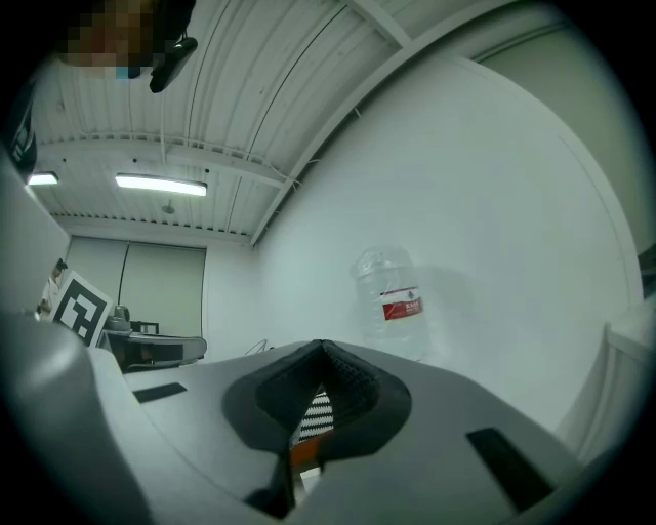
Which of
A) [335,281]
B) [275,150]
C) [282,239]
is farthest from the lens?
[282,239]

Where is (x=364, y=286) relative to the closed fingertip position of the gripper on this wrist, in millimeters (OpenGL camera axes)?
(152, -40, -491)

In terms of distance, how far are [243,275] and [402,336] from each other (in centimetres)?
287.6

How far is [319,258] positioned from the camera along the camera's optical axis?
1233 mm

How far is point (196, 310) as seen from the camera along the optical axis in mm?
2140

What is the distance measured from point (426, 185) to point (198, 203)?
280.4 cm

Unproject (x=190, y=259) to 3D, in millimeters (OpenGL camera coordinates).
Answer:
(-2562, 61, -2331)

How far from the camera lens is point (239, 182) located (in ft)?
5.688

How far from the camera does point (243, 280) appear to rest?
104.51 inches

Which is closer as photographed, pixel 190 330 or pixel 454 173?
pixel 454 173

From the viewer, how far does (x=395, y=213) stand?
2.416 feet

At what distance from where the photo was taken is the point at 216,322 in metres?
2.172

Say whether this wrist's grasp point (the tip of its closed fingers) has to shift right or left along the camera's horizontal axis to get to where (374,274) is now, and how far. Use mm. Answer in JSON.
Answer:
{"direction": "right", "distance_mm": 178}

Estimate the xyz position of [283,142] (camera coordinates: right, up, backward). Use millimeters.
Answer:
(-460, 1259, -1337)

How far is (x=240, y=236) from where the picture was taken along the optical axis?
2866 millimetres

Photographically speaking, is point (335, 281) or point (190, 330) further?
point (190, 330)

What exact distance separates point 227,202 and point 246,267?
1249 millimetres

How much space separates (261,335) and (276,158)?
2.596 meters

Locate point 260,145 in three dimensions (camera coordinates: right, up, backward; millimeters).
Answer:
(-699, 1237, -1318)

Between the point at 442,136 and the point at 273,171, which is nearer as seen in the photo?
the point at 442,136

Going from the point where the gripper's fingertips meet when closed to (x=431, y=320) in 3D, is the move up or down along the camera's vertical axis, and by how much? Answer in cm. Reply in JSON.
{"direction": "down", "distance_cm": 18.6}

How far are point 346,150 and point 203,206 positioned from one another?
2291 millimetres

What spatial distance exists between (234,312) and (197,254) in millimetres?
1327

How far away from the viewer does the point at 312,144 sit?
4.060ft

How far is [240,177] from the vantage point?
66.33 inches

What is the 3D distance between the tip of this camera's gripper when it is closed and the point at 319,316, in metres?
1.136

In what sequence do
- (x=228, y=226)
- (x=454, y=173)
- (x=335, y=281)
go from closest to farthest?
(x=454, y=173) < (x=335, y=281) < (x=228, y=226)
